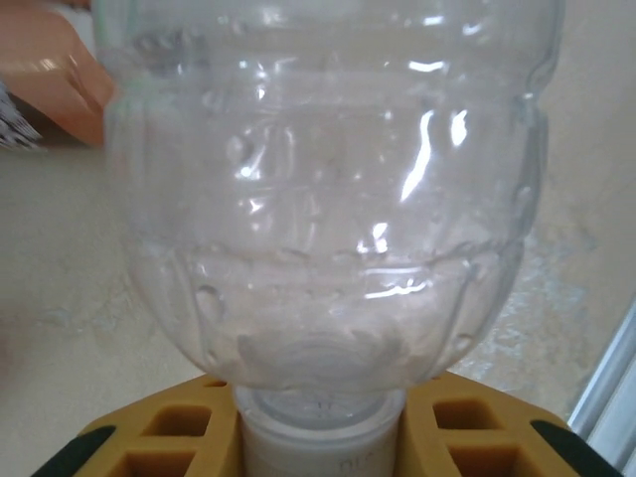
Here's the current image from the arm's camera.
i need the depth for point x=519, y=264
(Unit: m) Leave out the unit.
0.204
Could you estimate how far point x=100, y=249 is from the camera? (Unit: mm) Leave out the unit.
182
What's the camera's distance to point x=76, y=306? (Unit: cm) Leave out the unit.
18.1
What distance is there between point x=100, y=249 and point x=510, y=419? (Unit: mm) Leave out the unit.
180
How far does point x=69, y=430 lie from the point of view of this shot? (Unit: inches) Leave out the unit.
7.2
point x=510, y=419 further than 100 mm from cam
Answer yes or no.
No.
